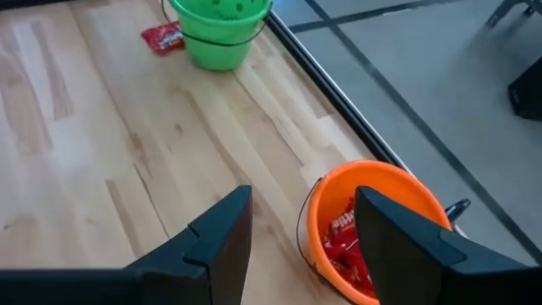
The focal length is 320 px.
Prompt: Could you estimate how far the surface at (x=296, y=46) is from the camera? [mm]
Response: 664 mm

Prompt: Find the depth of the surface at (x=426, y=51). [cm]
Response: 218.5 cm

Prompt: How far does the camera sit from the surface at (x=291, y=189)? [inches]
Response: 19.6 in

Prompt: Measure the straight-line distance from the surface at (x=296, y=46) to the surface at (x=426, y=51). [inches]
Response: 74.9 in

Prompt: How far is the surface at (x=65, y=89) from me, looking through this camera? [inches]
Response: 20.7 in

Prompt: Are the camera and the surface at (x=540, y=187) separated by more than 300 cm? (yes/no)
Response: No

